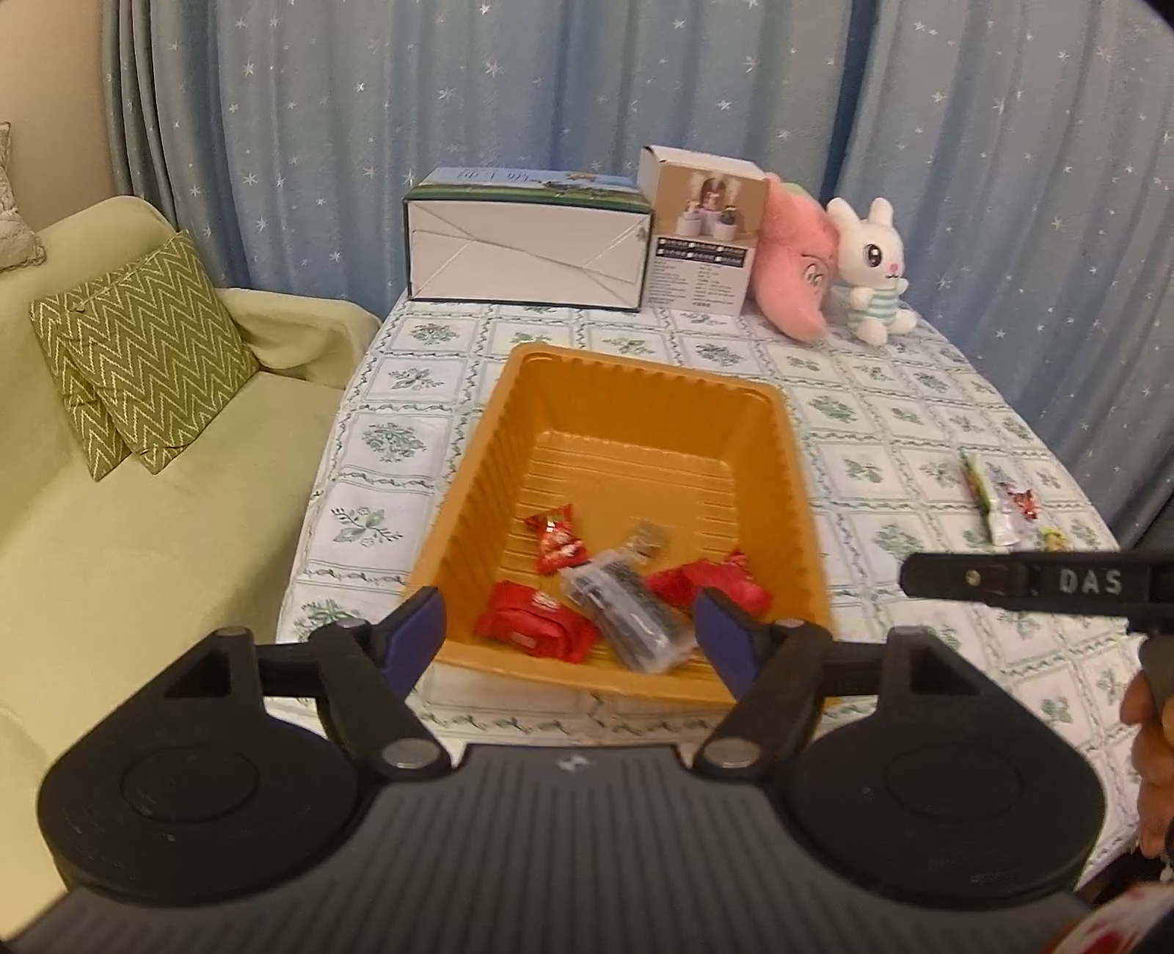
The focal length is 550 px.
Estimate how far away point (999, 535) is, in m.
0.38
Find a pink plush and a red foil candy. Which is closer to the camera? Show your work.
Pink plush: at (797, 253), depth ≈ 60.6 cm
Red foil candy: at (523, 617), depth ≈ 28.3 cm
Comparison: 28.3 < 60.6
Closer: red foil candy
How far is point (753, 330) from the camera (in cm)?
61.6
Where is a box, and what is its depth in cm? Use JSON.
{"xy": [515, 236], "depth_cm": 55.8}
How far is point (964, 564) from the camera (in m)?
0.16
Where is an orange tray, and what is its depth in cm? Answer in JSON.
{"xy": [621, 439], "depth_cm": 43.9}
